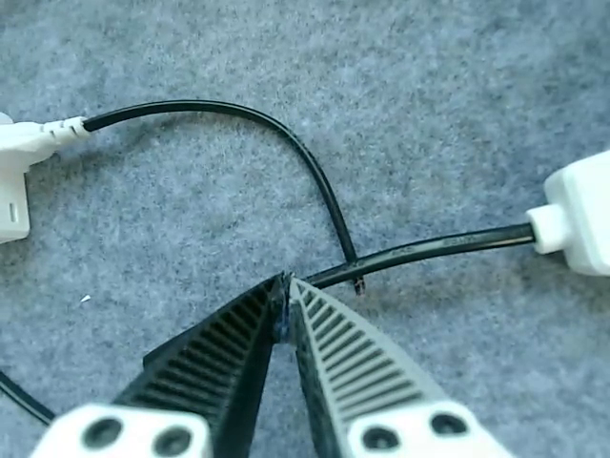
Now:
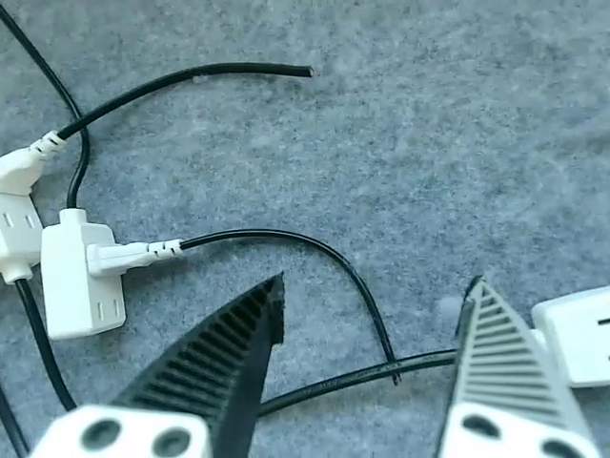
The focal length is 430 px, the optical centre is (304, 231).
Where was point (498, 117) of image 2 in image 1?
out of view
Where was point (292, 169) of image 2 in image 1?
[226, 23]
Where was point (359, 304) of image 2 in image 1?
[312, 192]
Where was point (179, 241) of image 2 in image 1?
[82, 119]
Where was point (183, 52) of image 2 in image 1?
out of view
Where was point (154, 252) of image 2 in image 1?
[50, 132]
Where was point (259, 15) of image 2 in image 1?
out of view
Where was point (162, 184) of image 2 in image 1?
[71, 59]
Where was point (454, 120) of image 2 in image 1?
out of view
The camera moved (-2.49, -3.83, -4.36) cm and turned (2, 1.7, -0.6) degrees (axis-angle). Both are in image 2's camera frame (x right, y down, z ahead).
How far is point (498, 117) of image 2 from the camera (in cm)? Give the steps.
In image 1: out of view, so can't triangulate
Estimated depth ≈ 17.4 cm
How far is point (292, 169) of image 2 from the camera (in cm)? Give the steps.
In image 1: (226, 23)
Lens distortion: small
With the camera's turn undone = (226, 23) rotated by (-2, -1.7, 0.6) degrees = (216, 39)
Disparity in y = 39 - 169 = -130 px
Pixels from centre = 39 - 231 = -192 px
Depth = (focal length * move down - pixels from centre * move ahead) / disparity = (430 * (-3.83) - (-192) * (-4.36)) / (-130) = (-1646.9 - 837.12) / (-130) = -2484.02 / (-130) = 19.1 cm
